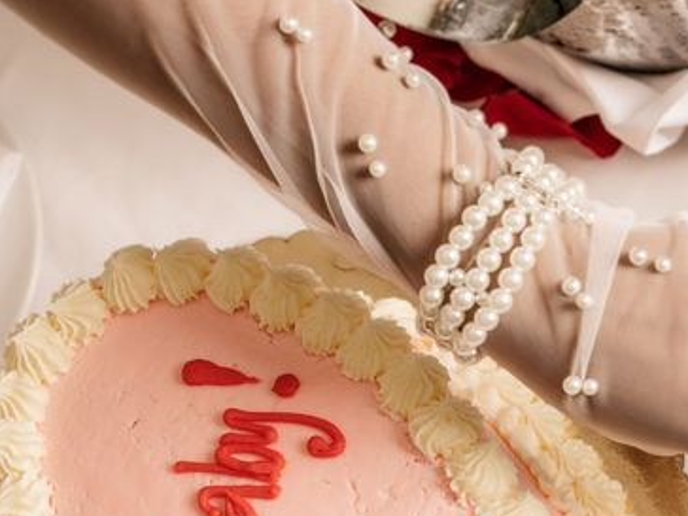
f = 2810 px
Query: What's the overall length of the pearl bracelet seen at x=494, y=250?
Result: 69 millimeters.
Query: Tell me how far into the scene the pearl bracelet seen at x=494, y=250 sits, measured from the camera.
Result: 909 millimeters.
